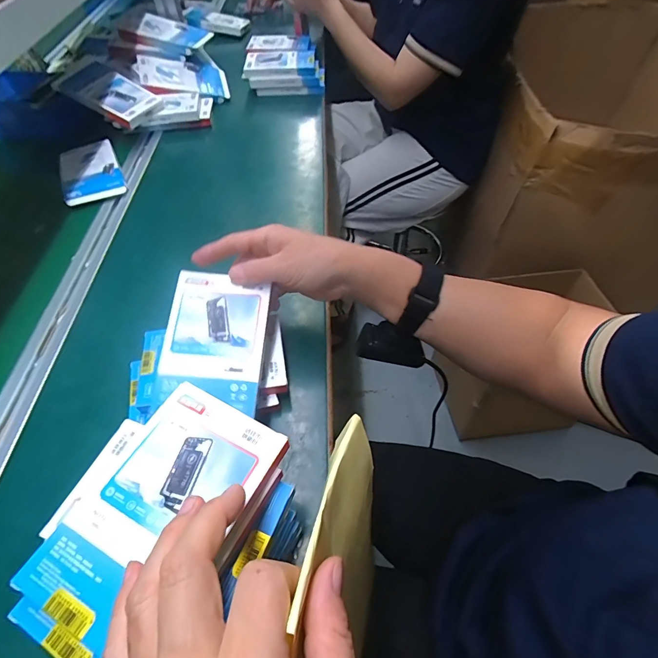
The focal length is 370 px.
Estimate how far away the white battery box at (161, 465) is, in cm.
22.5
